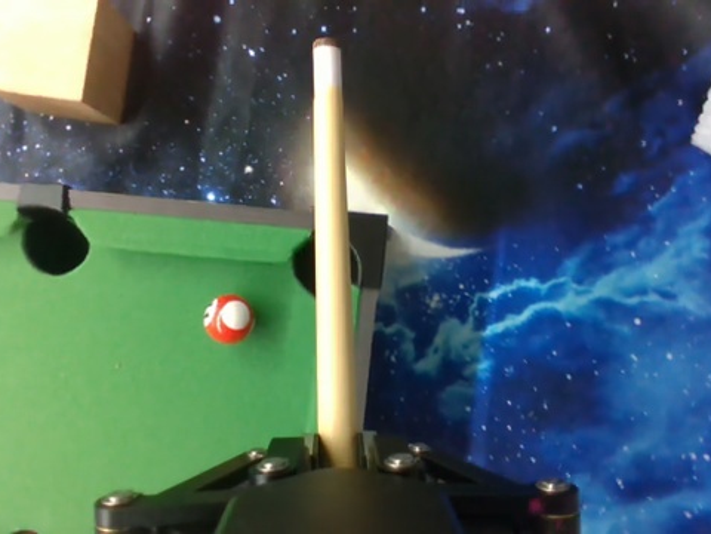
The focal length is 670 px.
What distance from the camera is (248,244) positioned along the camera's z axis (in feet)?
1.107

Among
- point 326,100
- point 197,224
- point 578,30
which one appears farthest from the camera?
point 578,30

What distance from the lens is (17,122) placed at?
1.334 feet

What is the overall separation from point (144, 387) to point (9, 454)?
0.261ft

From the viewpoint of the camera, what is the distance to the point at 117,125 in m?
0.405

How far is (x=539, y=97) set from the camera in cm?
40.8

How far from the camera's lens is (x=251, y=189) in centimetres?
40.8

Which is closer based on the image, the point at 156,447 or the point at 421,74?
the point at 156,447

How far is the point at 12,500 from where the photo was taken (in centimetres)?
35.5

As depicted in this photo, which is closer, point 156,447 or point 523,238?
point 156,447

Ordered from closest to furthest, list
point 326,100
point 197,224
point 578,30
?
point 326,100
point 197,224
point 578,30

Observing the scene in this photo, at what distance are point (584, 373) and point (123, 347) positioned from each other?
0.268 m

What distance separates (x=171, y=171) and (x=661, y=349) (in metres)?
0.317

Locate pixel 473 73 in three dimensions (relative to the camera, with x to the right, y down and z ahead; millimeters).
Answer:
(72, -118, 407)

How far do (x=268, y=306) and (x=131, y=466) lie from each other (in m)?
0.111

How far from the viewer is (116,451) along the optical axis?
13.94 inches

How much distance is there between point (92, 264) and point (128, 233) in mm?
33

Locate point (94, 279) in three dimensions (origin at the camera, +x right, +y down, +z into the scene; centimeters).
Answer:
(-13.8, 0.7, 35.4)

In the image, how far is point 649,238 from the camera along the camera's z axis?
40.9 cm

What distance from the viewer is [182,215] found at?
13.22 inches

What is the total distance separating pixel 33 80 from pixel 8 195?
0.062 meters

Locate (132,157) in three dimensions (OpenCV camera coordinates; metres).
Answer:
(-0.136, -0.066, 0.406)

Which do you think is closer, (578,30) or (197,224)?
(197,224)
